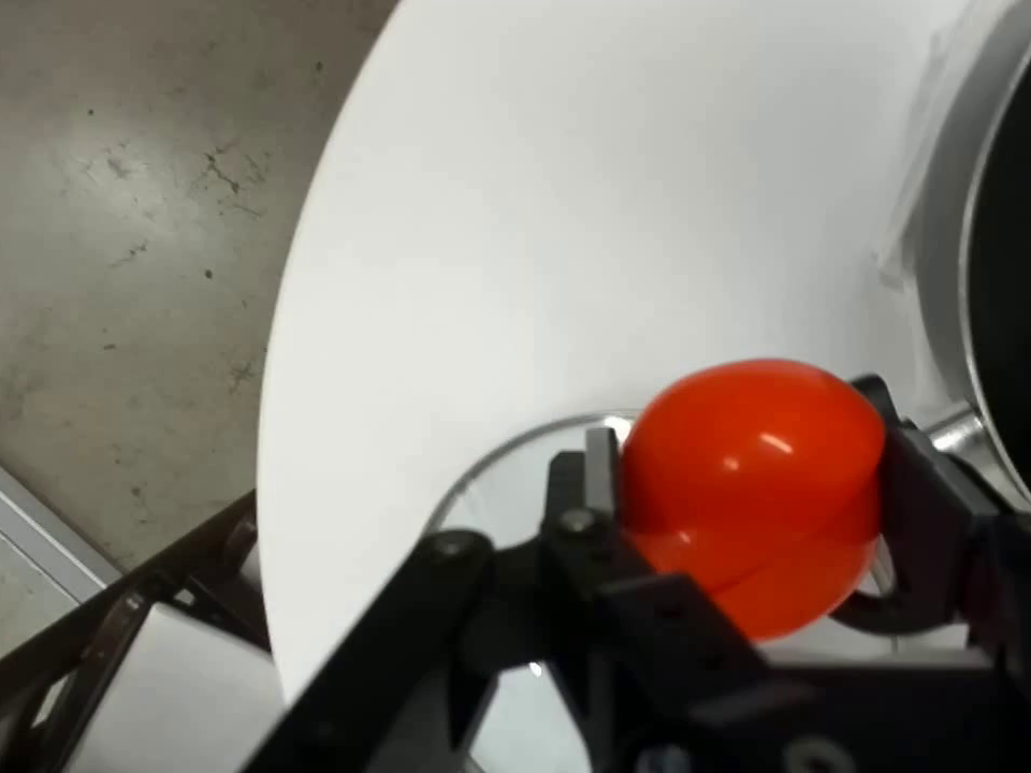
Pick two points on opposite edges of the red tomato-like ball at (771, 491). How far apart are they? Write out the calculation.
Physical size ≈ 5.3 cm
Opposite edges: (652, 402), (866, 563)
Apparent size = √((866 − 652)² + (563 − 402)²) = 268 px
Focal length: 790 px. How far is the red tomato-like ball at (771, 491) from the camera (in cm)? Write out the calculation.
Distance = focal length × physical size / apparent size = 790 × 5.3 / 268 = 15.6 cm
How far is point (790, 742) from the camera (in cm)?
7.4
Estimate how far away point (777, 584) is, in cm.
15.2
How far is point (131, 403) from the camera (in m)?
1.314
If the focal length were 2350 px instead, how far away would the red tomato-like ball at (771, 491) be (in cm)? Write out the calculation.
Distance = focal length × physical size / apparent size = 2350 × 5.3 / 268 = 46.5 cm
